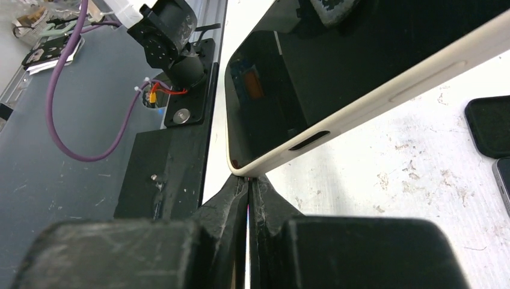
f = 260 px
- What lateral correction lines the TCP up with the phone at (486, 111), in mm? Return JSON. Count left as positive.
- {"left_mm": -274}
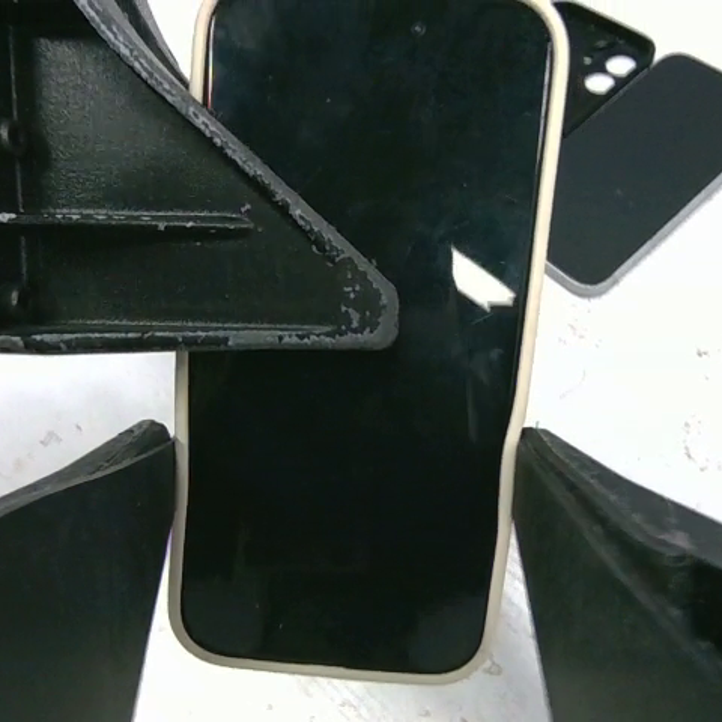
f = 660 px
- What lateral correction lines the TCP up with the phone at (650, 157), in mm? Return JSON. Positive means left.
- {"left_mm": -151}
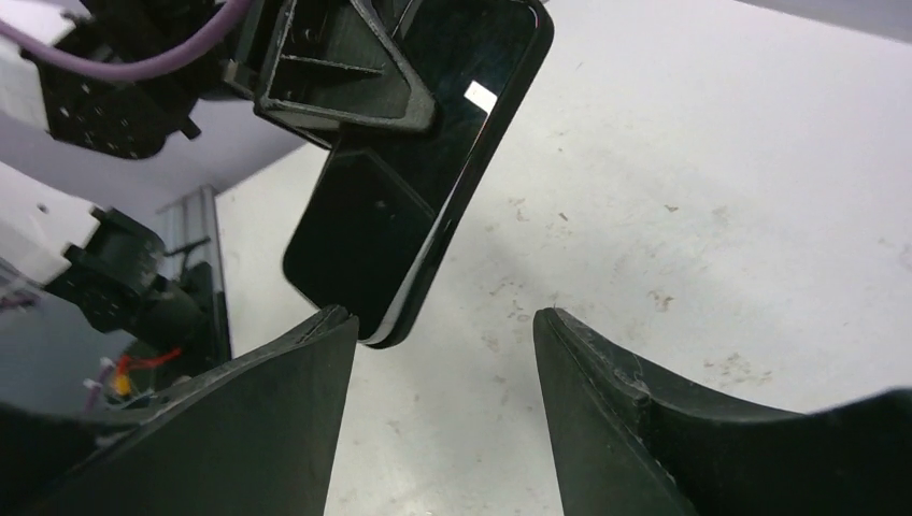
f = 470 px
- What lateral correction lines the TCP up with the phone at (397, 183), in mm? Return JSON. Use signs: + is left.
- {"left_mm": 19}
